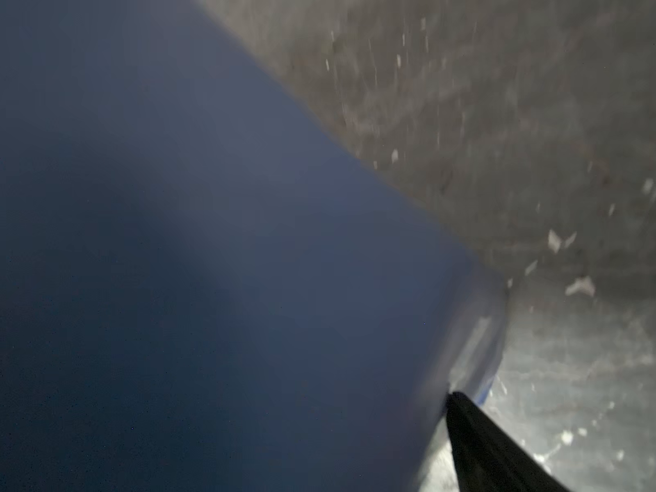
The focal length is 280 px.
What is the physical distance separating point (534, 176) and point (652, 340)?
0.089 metres

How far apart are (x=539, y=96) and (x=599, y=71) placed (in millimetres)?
25

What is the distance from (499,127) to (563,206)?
5.6 centimetres

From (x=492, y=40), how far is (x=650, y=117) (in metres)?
0.092

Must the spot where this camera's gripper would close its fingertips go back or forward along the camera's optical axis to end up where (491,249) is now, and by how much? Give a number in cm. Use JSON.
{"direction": "forward", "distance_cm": 6.9}

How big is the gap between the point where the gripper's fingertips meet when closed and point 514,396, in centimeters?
12.1

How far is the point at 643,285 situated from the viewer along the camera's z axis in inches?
4.99

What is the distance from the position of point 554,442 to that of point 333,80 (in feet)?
0.917

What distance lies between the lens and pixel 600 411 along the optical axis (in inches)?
5.19

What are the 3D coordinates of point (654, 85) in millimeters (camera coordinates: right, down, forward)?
(157, -72, 129)

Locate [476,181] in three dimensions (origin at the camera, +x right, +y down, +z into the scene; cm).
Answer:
(9.4, -3.8, 17.2)

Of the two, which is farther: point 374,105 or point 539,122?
point 374,105

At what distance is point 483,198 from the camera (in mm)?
169

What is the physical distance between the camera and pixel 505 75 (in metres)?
0.167

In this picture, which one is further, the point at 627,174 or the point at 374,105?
the point at 374,105

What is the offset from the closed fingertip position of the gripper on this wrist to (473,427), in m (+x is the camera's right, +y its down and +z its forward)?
(0.038, -0.003, -0.019)

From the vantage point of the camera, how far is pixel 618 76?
13.7 centimetres

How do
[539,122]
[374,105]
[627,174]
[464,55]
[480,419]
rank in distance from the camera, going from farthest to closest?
[374,105] → [464,55] → [539,122] → [627,174] → [480,419]

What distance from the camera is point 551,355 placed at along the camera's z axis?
14.4 cm

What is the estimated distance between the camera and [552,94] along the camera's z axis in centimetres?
15.2

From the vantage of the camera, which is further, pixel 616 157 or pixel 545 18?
pixel 545 18

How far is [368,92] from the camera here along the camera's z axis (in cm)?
22.4

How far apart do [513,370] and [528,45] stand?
177 mm

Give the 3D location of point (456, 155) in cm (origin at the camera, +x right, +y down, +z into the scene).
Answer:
(8.5, -5.6, 18.0)

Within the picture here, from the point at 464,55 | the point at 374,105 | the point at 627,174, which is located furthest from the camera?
the point at 374,105

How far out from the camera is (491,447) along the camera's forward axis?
68 millimetres

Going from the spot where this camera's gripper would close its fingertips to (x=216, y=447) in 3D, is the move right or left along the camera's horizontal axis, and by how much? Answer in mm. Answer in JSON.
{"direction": "left", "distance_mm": 37}
